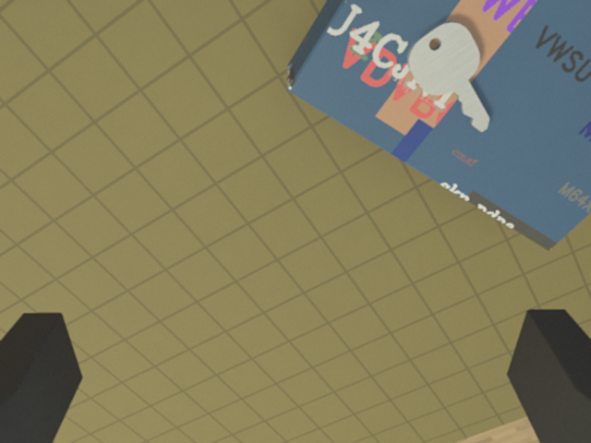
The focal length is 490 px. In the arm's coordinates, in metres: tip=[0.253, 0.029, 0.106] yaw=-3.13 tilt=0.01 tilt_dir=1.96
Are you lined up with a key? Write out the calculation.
Key: at (449, 67)
Where the gripper would land: (291, 118)
Error right in the image ≈ 0.053 m
Error up in the image ≈ 0.032 m
Image right, in the arm's axes = (cos(yaw), sin(yaw)) = (cos(-3.13), sin(-3.13)) = (-1.000, -0.012)
Image up, in the arm's axes = (-sin(yaw), cos(yaw)) = (0.012, -1.000)
Move = error right × image right + error up × image up = 0.053 × (-1.000, -0.012) + 0.032 × (0.012, -1.000) = (-0.053, -0.033) m
New position = tip + move = (0.253, 0.029) + (-0.053, -0.033) = (0.200, -0.004) m
Length of the move = √((-0.053)² + (-0.033)²) = 0.062 m
Lined up (within 0.02 m)? 0.062 ≥ 0.02, so no
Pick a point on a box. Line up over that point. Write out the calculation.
Box: at (509, 82)
Where the gripper would land: (291, 118)
Error right in the image ≈ 0.076 m
Error up in the image ≈ 0.026 m
Image right, in the arm's axes = (cos(yaw), sin(yaw)) = (cos(-3.13), sin(-3.13)) = (-1.000, -0.012)
Image up, in the arm's axes = (-sin(yaw), cos(yaw)) = (0.012, -1.000)
Move = error right × image right + error up × image up = 0.076 × (-1.000, -0.012) + 0.026 × (0.012, -1.000) = (-0.076, -0.027) m
New position = tip + move = (0.253, 0.029) + (-0.076, -0.027) = (0.177, 0.002) m
Length of the move = √((-0.076)² + (-0.027)²) = 0.081 m
Lined up to begin with (within 0.02 m)? 0.081 ≥ 0.02, so no
